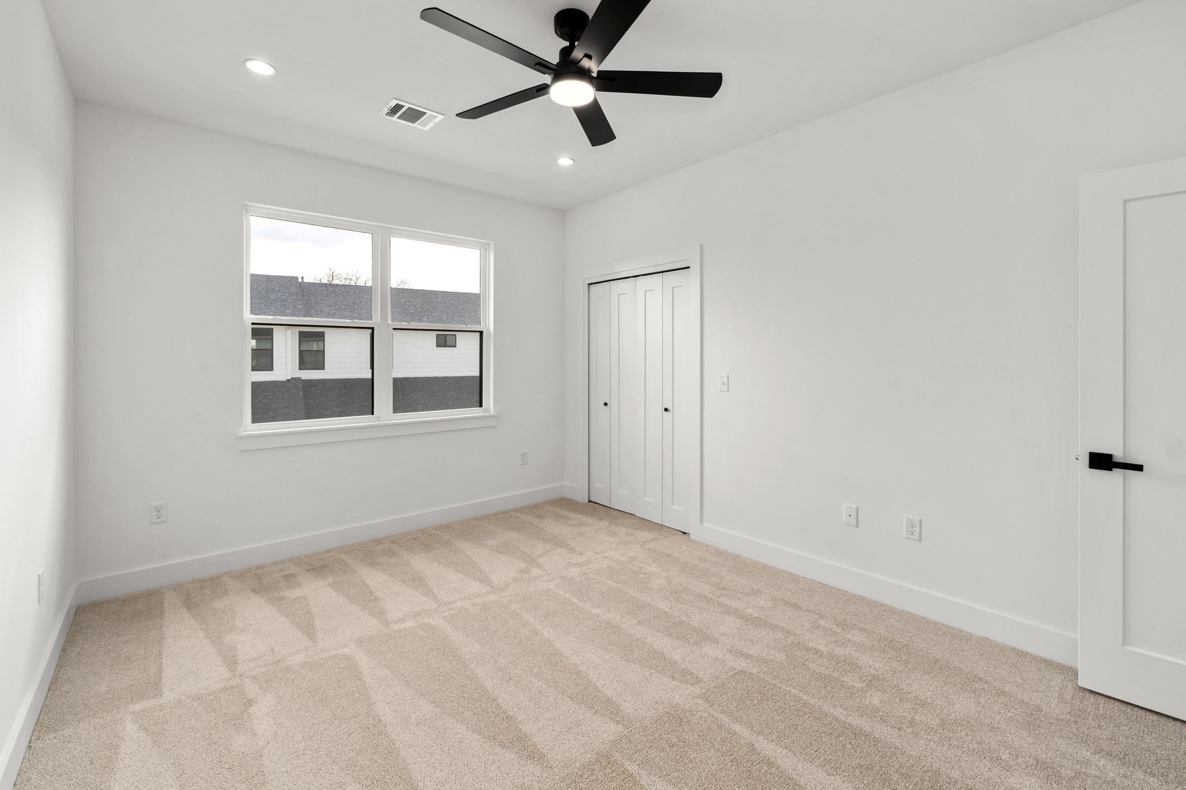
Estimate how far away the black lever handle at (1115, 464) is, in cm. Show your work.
Edge pixels: (1087, 460), (1143, 466)
Physical size ≈ 21.5 cm
Size in the image = √((1143 - 1087)² + (466 - 460)²) = 56 px
Focal length ≈ 490 px
Depth = focal length · physical size / size in the image = 490 · 21.5 / 56 = 188.1 cm
